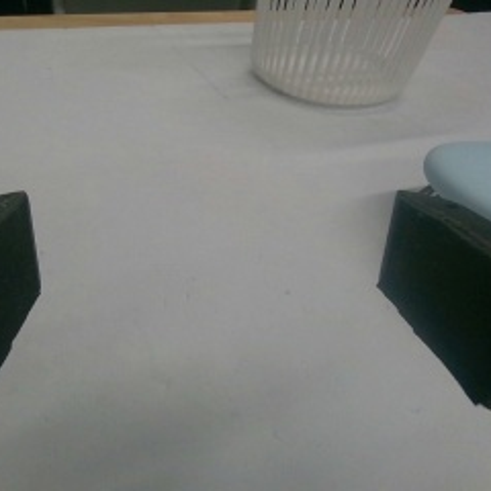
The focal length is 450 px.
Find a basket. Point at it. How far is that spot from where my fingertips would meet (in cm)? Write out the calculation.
Where the fingertips would meet: at (210, 226), depth ≈ 10.8 cm
Basket: at (342, 52), depth ≈ 29.4 cm
Ahead = object depth − fingertip depth = 29.4 − 10.8 = 18.6 cm
Right of the fingertips ≈ 9.6 cm
Down from the fingertips ≈ -12.4 cm
Distance = √(ahead² + right² + down²) = √(18.6² + 9.6² + (-12.4)²) = 24.3 cm
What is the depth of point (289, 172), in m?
0.26
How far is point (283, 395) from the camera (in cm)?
15.4
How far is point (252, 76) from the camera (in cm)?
35.5
